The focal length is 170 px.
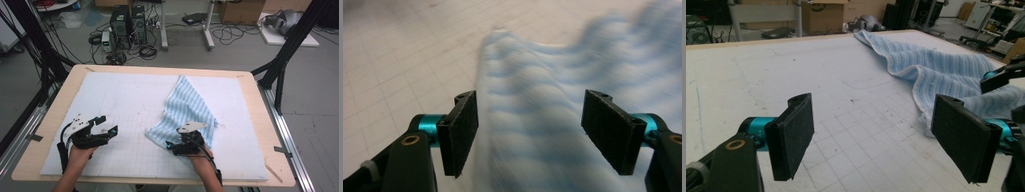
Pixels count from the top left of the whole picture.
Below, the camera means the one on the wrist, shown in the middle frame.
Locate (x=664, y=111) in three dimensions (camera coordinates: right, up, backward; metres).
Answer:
(0.120, -0.012, -0.136)

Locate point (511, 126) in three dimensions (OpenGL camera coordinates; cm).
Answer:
(-0.1, -2.3, -13.4)

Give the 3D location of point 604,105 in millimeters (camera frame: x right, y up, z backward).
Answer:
(43, -4, -81)

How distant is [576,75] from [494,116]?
0.083 meters

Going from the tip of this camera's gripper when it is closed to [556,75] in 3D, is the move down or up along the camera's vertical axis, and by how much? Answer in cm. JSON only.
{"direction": "up", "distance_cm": 2.5}

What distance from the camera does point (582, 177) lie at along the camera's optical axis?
0.370 ft

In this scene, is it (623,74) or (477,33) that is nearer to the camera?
(623,74)

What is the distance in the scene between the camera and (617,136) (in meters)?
0.072

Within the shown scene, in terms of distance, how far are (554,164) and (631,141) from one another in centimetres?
6.1

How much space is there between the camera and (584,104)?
0.100m

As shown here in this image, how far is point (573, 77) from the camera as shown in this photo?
0.517 feet

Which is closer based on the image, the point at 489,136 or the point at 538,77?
the point at 489,136

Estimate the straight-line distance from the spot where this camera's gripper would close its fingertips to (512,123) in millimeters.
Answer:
29

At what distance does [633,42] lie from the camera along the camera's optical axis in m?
0.179

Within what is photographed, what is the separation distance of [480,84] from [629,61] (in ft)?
0.470

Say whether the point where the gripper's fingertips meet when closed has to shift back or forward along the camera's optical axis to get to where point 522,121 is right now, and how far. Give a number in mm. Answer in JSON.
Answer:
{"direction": "forward", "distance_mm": 24}

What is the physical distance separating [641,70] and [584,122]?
0.094m

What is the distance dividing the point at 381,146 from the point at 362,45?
0.140 metres

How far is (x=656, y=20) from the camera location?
19.6cm

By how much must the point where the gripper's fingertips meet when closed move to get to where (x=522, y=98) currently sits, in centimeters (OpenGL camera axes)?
(0.0, 0.5, -3.5)

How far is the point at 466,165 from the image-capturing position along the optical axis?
122 mm

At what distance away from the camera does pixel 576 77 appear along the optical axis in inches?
6.20

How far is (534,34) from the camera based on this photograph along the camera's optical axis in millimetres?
194

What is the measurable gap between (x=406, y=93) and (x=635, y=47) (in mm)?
229

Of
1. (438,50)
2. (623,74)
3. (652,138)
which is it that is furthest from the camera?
(438,50)

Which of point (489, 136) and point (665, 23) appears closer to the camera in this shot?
point (489, 136)

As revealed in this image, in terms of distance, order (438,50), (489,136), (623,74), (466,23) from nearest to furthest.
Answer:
(489,136) → (623,74) → (438,50) → (466,23)
